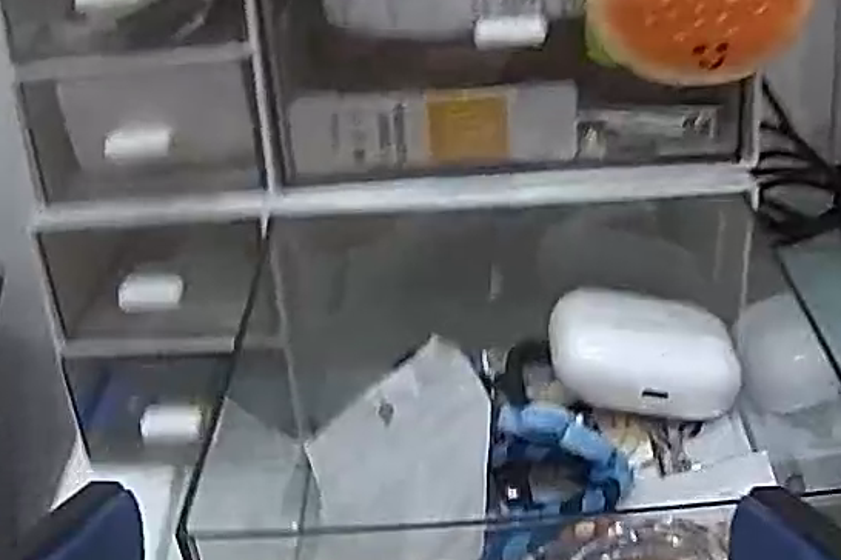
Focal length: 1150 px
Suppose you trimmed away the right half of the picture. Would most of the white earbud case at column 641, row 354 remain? No
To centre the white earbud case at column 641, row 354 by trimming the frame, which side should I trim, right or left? Left
